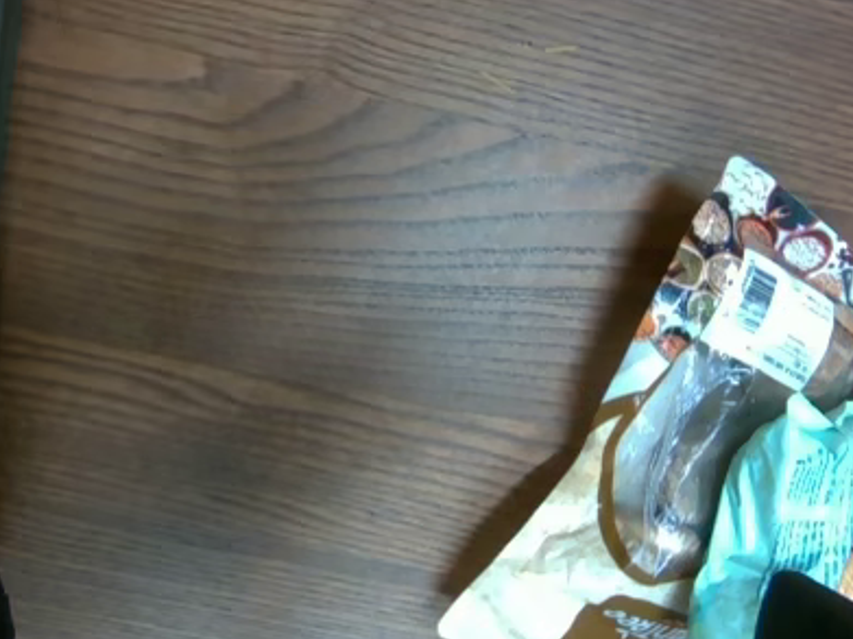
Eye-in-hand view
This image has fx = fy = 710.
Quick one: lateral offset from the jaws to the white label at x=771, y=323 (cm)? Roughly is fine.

15 cm right

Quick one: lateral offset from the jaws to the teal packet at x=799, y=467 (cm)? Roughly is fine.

16 cm right

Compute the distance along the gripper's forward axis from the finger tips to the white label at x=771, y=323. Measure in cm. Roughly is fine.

18 cm

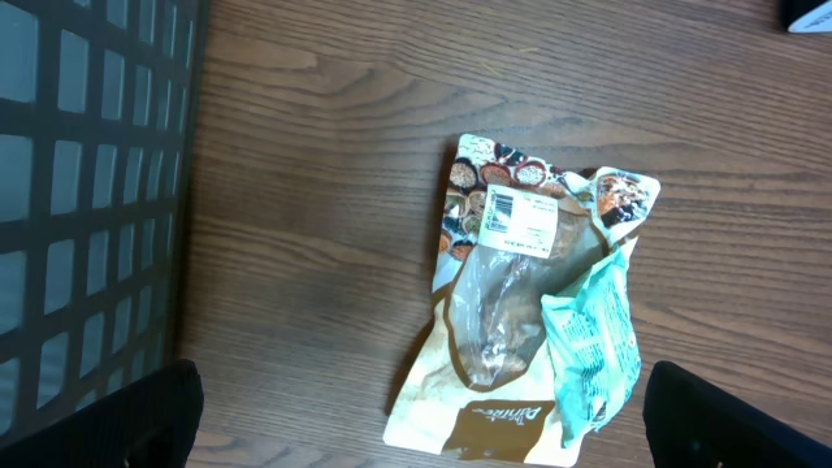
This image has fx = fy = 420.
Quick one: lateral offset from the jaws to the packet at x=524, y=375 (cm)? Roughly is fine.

7 cm right

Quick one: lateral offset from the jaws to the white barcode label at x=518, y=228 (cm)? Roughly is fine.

6 cm right

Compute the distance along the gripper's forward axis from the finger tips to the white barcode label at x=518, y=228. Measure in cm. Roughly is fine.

18 cm

